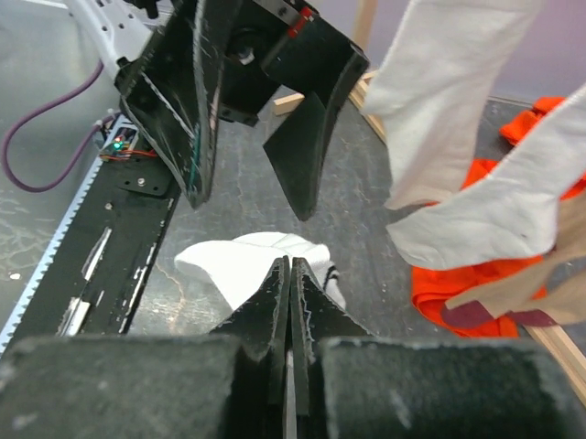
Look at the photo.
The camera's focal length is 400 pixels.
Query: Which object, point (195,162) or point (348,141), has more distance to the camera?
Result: point (348,141)
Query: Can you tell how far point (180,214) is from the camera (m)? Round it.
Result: approx. 0.53 meters
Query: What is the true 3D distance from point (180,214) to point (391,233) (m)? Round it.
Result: approx. 0.29 meters
